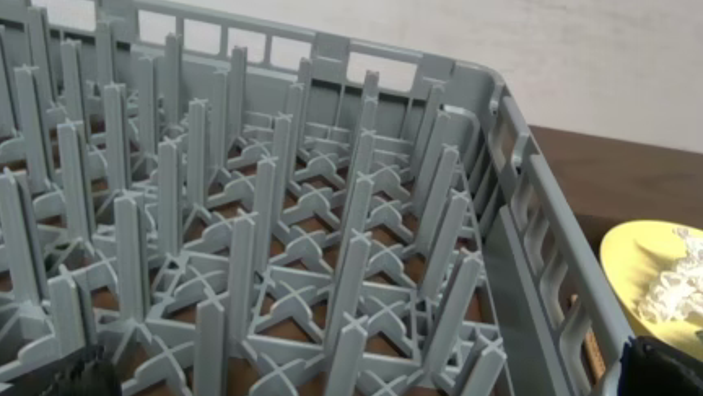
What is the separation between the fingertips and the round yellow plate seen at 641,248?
I estimate 40.1 cm.
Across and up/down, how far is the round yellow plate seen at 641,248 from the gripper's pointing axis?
It's 22.6 cm to the right and 16.2 cm down in the gripper's frame.
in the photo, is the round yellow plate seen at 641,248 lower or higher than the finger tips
The round yellow plate seen at 641,248 is higher in the photo.
